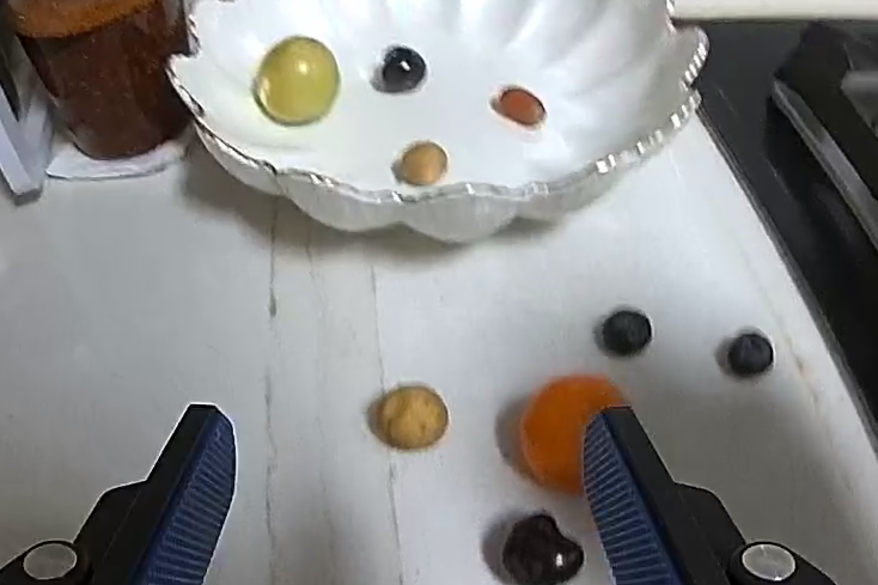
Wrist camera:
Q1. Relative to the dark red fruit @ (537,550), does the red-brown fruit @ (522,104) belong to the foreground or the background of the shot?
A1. The background.

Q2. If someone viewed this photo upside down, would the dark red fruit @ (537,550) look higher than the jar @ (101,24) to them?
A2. Yes.

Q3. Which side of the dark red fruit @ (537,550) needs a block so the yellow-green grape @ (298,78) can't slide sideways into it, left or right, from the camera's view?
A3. Left.

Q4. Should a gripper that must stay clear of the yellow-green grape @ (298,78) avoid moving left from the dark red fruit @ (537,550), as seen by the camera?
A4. Yes.

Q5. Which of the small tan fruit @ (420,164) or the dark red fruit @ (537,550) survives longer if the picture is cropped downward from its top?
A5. The dark red fruit.

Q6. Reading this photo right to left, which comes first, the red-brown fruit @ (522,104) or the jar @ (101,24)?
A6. The red-brown fruit.

